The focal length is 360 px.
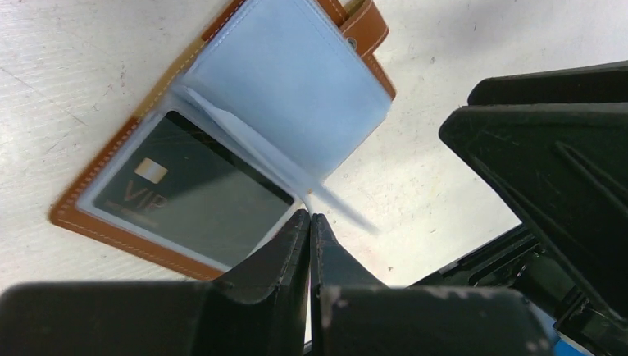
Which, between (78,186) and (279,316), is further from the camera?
(78,186)

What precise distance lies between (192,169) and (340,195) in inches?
3.97

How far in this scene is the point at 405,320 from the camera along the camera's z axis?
3.0 cm

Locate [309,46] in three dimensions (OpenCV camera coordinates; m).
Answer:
(-0.002, -0.061, 0.165)

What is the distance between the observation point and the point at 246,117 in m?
0.169

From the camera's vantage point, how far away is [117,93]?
0.147 m

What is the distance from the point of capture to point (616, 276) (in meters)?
0.105

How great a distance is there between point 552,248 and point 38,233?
0.202 meters

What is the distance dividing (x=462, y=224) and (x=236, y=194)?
23.2 centimetres

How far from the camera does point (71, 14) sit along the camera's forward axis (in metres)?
0.129

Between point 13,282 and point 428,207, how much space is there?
0.867 feet

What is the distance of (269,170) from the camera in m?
0.189

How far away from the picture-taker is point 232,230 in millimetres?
198

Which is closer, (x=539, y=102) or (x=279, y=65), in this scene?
(x=539, y=102)

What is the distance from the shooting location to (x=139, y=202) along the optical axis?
16.8 cm

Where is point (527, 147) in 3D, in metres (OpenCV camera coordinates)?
(0.067, -0.010, 0.109)

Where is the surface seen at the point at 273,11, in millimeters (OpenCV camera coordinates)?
(-17, -71, 151)

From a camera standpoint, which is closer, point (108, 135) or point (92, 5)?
point (92, 5)

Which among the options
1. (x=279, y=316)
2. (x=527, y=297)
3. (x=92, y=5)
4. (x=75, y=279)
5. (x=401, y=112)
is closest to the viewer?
(x=279, y=316)

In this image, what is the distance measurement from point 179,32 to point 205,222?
93mm

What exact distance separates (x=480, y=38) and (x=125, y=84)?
21.5 centimetres

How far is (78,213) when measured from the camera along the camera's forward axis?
160 mm

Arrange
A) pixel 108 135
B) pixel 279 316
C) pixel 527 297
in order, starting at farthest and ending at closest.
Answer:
pixel 527 297 > pixel 108 135 > pixel 279 316
